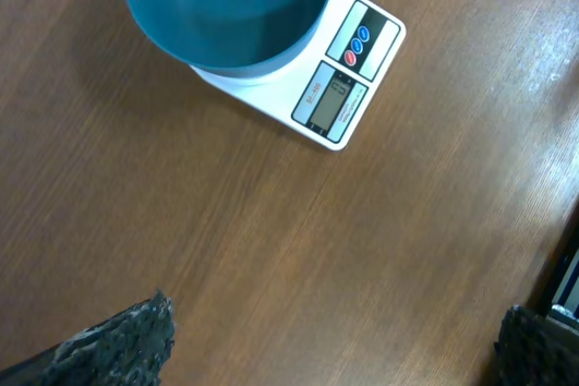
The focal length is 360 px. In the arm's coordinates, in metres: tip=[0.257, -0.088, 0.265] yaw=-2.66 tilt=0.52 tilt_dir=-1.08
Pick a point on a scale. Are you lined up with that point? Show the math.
Scale: at (315, 94)
Spot straight below the gripper: (343, 245)
Gap right in the picture ≈ -0.029 m
Gap up in the picture ≈ 0.153 m
Picture right, in the arm's axes = (cos(yaw), sin(yaw)) = (cos(-2.66), sin(-2.66)) = (-0.886, -0.463)
Picture up, in the arm's axes = (-sin(yaw), cos(yaw)) = (0.463, -0.886)
Move = gap right × picture right + gap up × picture up = -0.029 × (-0.886, -0.463) + 0.153 × (0.463, -0.886) = (0.097, -0.122) m
Goal = tip + move = (0.257, -0.088) + (0.097, -0.122) = (0.354, -0.210) m
Length of the move = √(0.097² + (-0.122)²) = 0.156 m
Lined up (within 0.02 m)? 0.156 ≥ 0.02, so no
